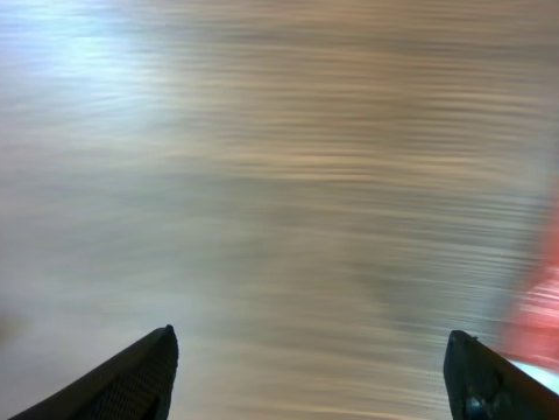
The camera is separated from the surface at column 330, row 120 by 15 cm.
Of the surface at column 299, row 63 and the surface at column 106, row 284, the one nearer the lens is the surface at column 299, row 63.
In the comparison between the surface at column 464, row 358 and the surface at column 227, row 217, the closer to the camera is the surface at column 464, row 358.
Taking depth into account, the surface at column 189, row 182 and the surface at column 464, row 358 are 12 cm apart.
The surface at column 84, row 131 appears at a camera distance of 16 cm.
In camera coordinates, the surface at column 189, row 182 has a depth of 16 cm.
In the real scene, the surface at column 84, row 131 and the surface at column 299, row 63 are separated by 9 cm, point to point.
